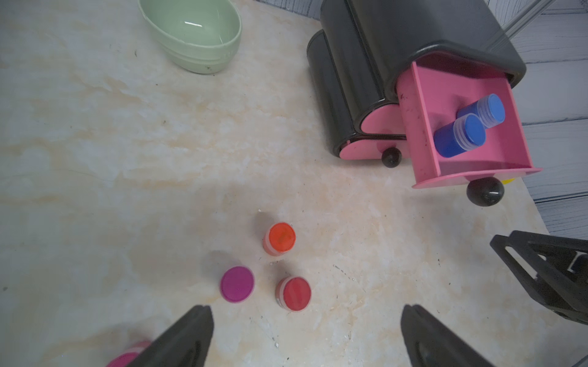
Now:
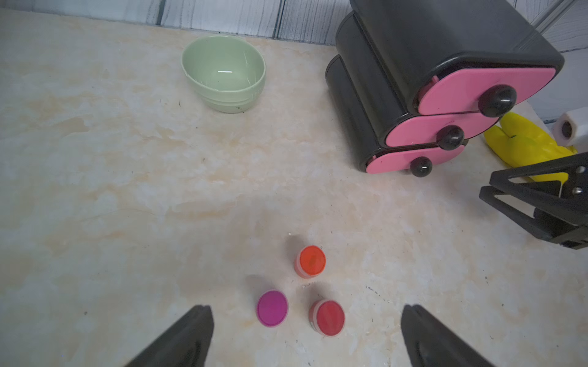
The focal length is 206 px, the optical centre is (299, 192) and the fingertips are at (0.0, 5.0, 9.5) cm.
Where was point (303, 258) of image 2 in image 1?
[272, 234]
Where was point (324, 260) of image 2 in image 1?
[294, 238]
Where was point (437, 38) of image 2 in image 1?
[421, 21]
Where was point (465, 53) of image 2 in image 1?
[444, 43]
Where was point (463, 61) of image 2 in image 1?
[442, 51]
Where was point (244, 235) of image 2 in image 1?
[210, 209]
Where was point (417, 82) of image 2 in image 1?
[396, 66]
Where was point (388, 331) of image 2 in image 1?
[351, 307]
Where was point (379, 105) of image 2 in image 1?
[357, 86]
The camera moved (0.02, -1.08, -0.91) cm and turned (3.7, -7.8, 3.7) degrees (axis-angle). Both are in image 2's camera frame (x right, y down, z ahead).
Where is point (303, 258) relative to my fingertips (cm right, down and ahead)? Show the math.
Match in image 1: (272, 234)
Lens distortion: small, but non-square pixels can throw off triangulation
Depth by eye ~ 22.8 cm
Right of the camera ~ 0.4 cm
Down from the camera ~ 6.8 cm
Offset = (right, down, depth) - fingertips = (0.4, 6.8, 22.8) - (0.0, 5.0, 9.5) = (0.4, 1.8, 13.3) cm
Between the fingers? no
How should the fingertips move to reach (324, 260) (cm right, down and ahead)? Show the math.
Match in image 1: (294, 238)
Lens distortion: small
Corrected for the turn = (294, 238) rotated by (-3.7, 7.8, -3.7) degrees = (326, 252)
Parallax in y = 252 - 260 = -8 px, too small to triangulate
Depth by eye ~ 23.1 cm
Right of the camera ~ 2.8 cm
Down from the camera ~ 7.1 cm
Offset = (right, down, depth) - fingertips = (2.8, 7.1, 23.1) - (0.0, 5.0, 9.5) = (2.8, 2.1, 13.6) cm
Between the fingers? no
